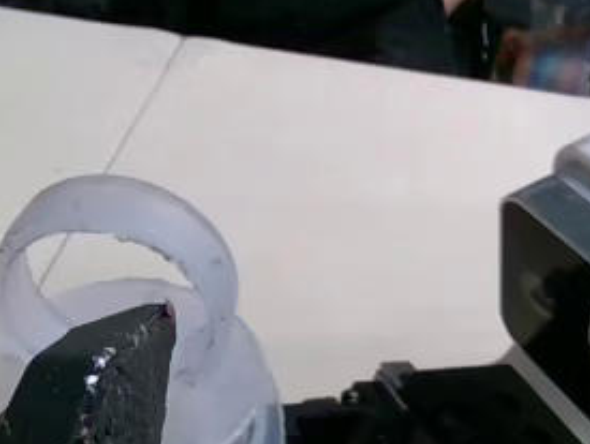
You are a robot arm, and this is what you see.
Please report the distance between the lens and the spot at (541, 376). -> The picture puts the spot at (541, 376) at a depth of 0.183 metres.
Which is the more distant of the spot at (157, 374) and the spot at (189, 432)? -> Comparing how far the spot at (157, 374) and the spot at (189, 432) are from the camera, the farther is the spot at (189, 432).
Can you tell me which is farther away, the spot at (423, 380) or the spot at (110, 361)? -> Ranking the spot at (423, 380) and the spot at (110, 361) by depth, the farther comes out as the spot at (423, 380).
If I'm looking through this camera, how far away is the spot at (166, 99)? -> The spot at (166, 99) lies at roughly 0.637 metres from the camera.
distance from camera to the spot at (567, 410)? -> The spot at (567, 410) is at a depth of 0.175 metres.
